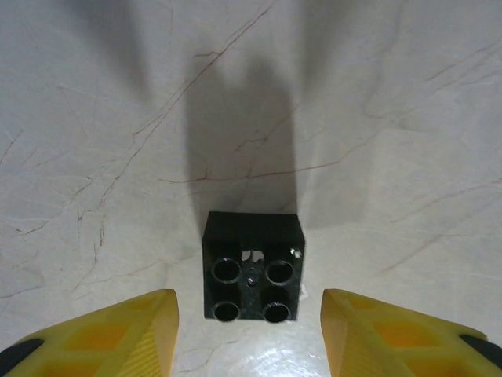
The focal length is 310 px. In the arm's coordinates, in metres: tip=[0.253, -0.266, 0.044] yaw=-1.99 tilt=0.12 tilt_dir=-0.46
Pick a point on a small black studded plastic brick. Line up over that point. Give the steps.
Small black studded plastic brick: at (252, 263)
Where the gripper would land: (248, 293)
Error right in the picture ~ 0.001 m
Error up in the picture ~ 0.010 m
Picture right, in the arm's axes = (cos(yaw), sin(yaw)) = (cos(-1.99), sin(-1.99)) = (-0.407, -0.913)
Picture up, in the arm's axes = (-sin(yaw), cos(yaw)) = (0.913, -0.407)
Move = error right * picture right + error up * picture up = 0.001 * (-0.407, -0.913) + 0.010 * (0.913, -0.407) = (0.009, -0.005) m
Goal = tip + move = (0.253, -0.266) + (0.009, -0.005) = (0.262, -0.271) m
Distance to move = sqrt(0.009**2 + (-0.005)**2) = 0.010 m
Lined up before moving (within 0.02 m)? 0.010 < 0.02, so yes
